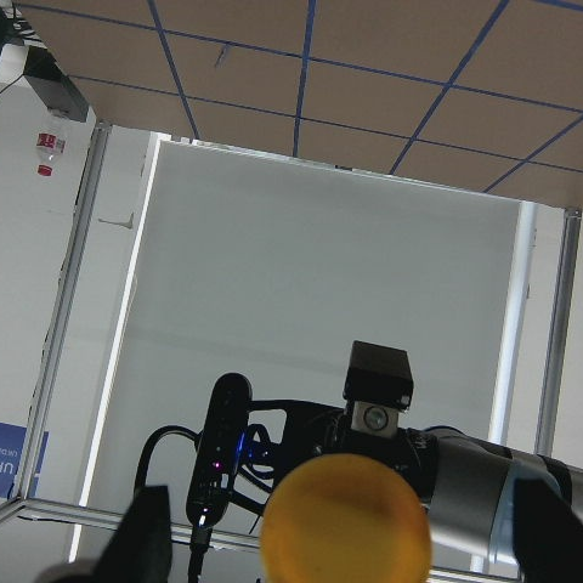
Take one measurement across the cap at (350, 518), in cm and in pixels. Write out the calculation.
Physical size ~ 4.1 cm
Edge pixels: (264, 518), (426, 518)
Apparent size = 426 - 264 = 162 px
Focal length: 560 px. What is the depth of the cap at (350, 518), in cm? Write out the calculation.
Distance from the camera = focal length * physical size / apparent size = 560 * 4.1 / 162 = 14.2 cm
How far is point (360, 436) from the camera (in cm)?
22.2
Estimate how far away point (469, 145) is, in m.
1.144
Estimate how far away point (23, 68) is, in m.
1.196
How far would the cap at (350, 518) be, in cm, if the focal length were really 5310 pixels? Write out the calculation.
Distance from the camera = focal length * physical size / apparent size = 5310 * 4.1 / 162 = 134.4 cm
